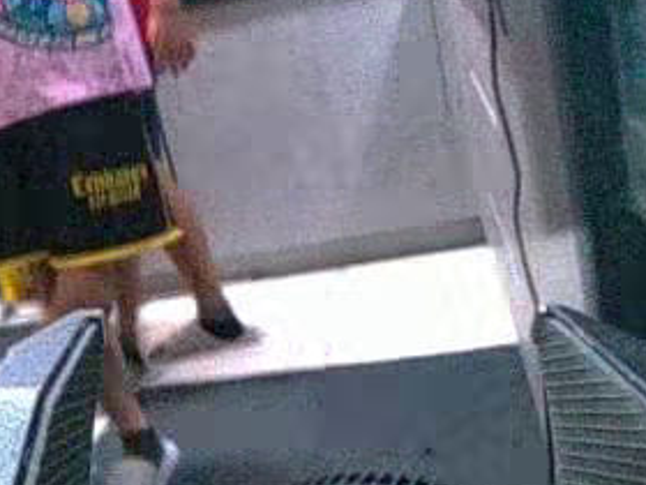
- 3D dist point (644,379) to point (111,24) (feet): 4.3
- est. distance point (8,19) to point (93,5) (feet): 0.4
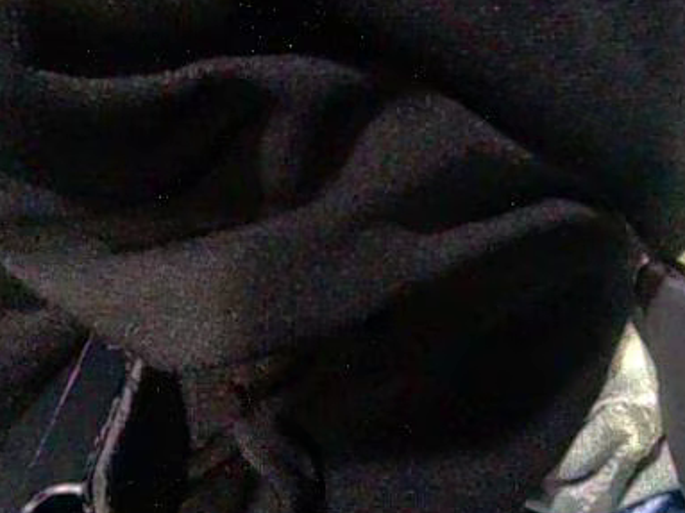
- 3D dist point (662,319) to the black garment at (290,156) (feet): 0.2
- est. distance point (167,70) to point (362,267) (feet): 0.1
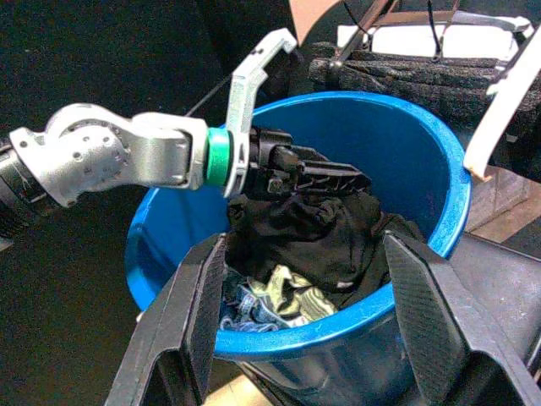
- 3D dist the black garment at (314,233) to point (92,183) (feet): 0.7
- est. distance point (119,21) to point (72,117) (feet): 0.9
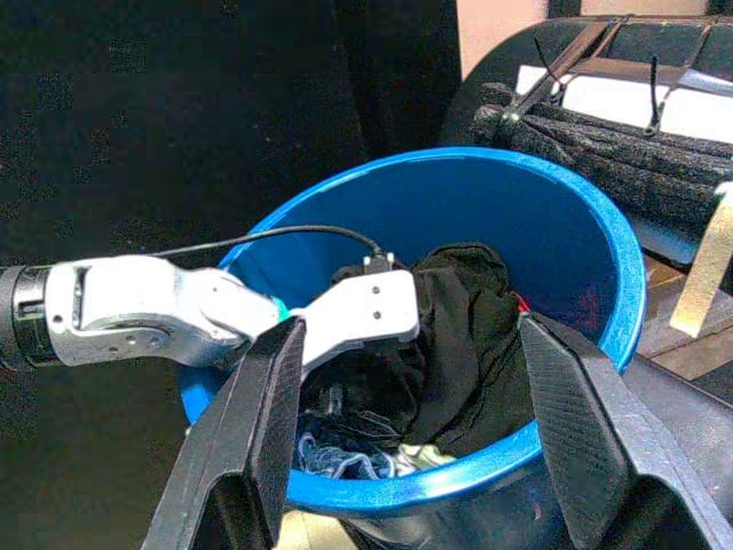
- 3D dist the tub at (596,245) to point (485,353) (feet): 0.4
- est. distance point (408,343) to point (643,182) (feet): 0.7
